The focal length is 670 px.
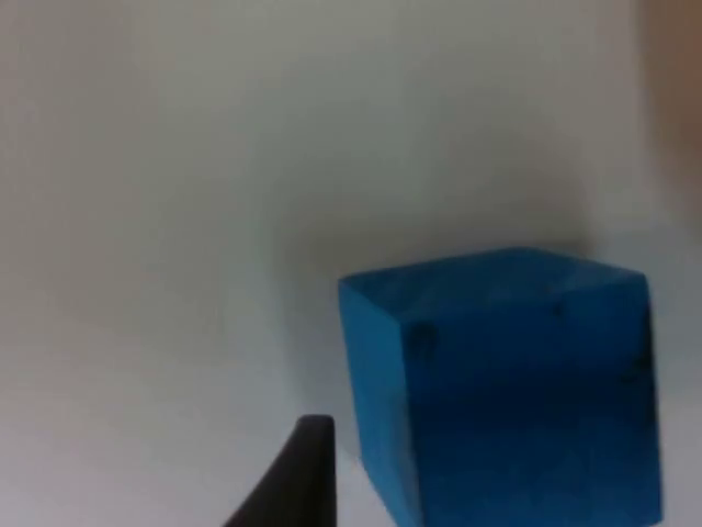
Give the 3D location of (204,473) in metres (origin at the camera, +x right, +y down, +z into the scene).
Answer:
(-0.036, 0.047, 0.161)

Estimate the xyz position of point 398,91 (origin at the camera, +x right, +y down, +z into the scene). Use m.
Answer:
(0.010, -0.044, 0.161)

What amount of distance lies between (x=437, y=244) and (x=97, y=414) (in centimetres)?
8.9

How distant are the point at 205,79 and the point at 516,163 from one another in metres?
0.078

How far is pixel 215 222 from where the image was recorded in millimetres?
154

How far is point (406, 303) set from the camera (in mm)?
128

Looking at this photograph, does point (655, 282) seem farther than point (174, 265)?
Yes

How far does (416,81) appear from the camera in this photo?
161mm

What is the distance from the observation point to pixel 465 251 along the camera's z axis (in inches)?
6.67

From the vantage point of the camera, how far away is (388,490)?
0.142 m

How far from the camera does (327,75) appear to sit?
0.513 feet

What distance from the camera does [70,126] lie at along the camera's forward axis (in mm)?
145

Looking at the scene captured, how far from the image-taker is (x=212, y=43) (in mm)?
150

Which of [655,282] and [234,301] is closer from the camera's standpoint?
[234,301]

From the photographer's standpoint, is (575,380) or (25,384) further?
(25,384)

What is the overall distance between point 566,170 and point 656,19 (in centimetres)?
4.5
